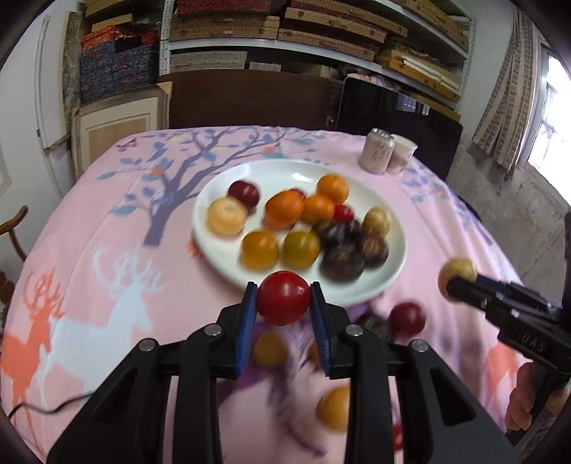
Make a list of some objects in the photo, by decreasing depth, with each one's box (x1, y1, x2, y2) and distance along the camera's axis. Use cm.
white cup: [386, 134, 418, 173]; 40.9 cm
silver can: [359, 128, 395, 174]; 40.1 cm
white plate: [193, 160, 407, 306]; 32.9 cm
orange fruit: [316, 174, 349, 204]; 28.6 cm
red cherry tomato: [333, 204, 354, 223]; 26.2 cm
orange fruit: [301, 194, 335, 225]; 25.4 cm
red cherry tomato: [228, 180, 260, 213]; 25.2 cm
orange fruit: [265, 191, 304, 227]; 23.6 cm
red cherry tomato: [388, 302, 426, 338]; 16.6 cm
red cherry tomato: [256, 271, 310, 326]; 10.8 cm

